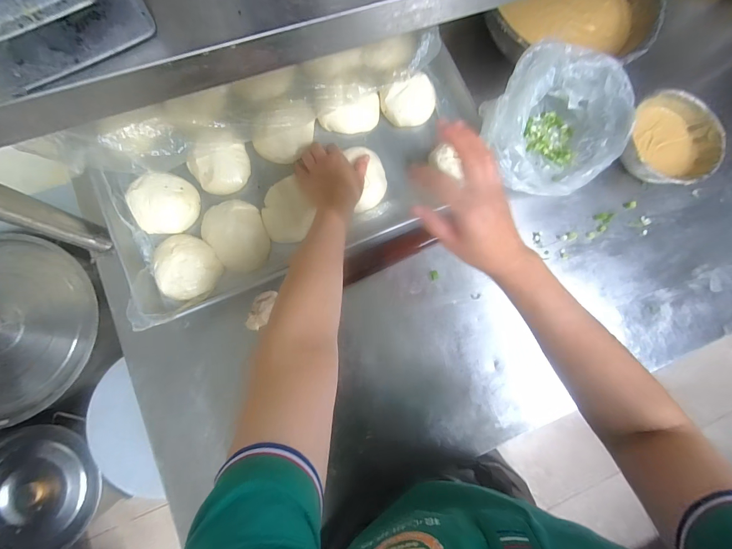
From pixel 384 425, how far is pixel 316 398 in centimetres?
26.1

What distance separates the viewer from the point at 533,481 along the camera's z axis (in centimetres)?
136.1

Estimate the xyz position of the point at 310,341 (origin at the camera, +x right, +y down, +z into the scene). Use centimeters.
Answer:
(-5.2, 6.2, 31.5)

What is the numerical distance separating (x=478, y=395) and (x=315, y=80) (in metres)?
0.583

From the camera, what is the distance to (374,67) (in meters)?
0.588

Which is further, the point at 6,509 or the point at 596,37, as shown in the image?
the point at 6,509

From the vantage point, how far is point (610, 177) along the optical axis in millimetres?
643

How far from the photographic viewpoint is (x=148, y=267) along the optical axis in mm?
511

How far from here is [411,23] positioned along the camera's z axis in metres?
0.327

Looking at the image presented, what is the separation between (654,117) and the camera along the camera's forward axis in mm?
596

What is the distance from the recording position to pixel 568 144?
61.7 cm

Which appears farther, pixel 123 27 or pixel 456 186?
pixel 456 186

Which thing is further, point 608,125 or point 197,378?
point 608,125

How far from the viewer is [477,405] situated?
1.740ft

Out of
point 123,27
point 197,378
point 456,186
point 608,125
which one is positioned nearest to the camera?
point 123,27

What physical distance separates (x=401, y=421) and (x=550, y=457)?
1.183 meters

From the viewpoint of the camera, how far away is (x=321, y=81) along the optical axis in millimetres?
571

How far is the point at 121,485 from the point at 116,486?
0.065 feet

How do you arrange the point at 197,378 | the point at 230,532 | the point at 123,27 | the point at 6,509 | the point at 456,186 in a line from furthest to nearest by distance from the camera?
the point at 6,509 > the point at 197,378 > the point at 456,186 > the point at 123,27 > the point at 230,532

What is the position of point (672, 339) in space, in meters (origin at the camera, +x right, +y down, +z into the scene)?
(0.531, 0.112, 0.583)

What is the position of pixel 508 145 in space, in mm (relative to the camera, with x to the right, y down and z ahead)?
(217, -196, 513)

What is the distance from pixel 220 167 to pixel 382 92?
11.83 inches
